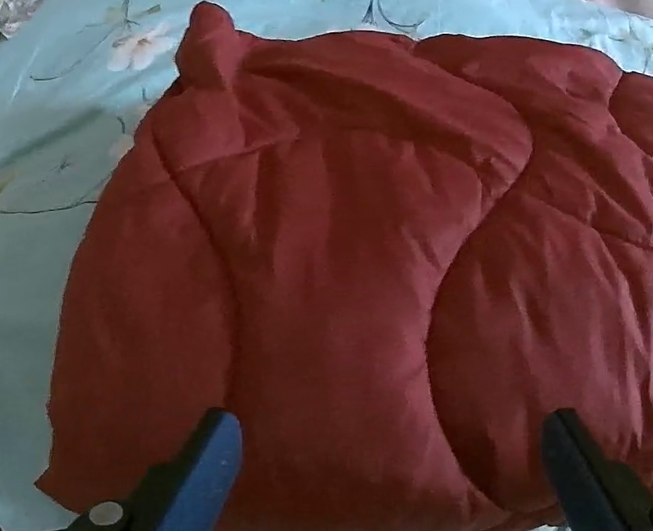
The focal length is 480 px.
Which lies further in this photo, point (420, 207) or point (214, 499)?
point (420, 207)

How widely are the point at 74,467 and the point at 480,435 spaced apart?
143mm

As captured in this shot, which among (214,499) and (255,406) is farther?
(255,406)

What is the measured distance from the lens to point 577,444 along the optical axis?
0.273 feet

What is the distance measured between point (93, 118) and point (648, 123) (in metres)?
0.409

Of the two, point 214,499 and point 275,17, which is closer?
point 214,499

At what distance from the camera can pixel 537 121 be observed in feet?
0.756

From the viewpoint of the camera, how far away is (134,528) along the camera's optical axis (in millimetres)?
69

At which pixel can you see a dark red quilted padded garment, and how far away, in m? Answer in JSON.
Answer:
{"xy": [460, 282], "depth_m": 0.165}

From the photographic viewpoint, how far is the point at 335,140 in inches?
8.17

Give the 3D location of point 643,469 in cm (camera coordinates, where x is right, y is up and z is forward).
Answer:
(11.5, -7.5, 13.9)

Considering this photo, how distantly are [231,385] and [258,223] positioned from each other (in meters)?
0.062

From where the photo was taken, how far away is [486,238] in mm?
173

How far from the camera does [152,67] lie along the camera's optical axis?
1.289 feet

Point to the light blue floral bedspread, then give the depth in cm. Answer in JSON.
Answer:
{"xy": [20, 101], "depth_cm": 37.0}

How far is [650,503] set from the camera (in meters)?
0.064

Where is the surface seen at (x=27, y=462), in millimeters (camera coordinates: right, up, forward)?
(-158, -97, 200)

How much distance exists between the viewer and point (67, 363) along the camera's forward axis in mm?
162

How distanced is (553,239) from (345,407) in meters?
0.099
